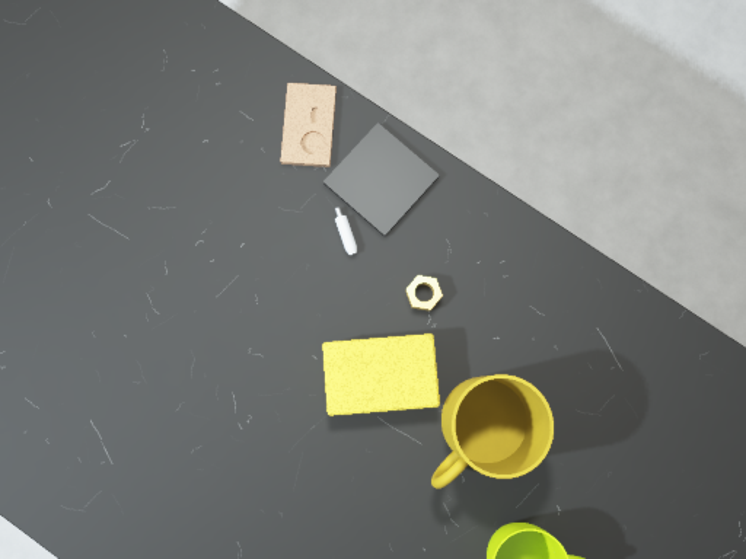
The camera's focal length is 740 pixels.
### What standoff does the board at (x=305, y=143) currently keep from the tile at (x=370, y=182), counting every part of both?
around 0.7 cm

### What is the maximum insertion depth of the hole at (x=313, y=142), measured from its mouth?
around 0.5 cm

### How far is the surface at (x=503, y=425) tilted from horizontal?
around 0 deg

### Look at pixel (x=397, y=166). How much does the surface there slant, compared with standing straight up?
around 90 deg

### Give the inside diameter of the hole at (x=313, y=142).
around 2.6 cm

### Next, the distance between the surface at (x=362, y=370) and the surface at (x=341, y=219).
around 16.0 cm

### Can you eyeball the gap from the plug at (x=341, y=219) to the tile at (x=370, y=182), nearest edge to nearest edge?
around 0.9 cm

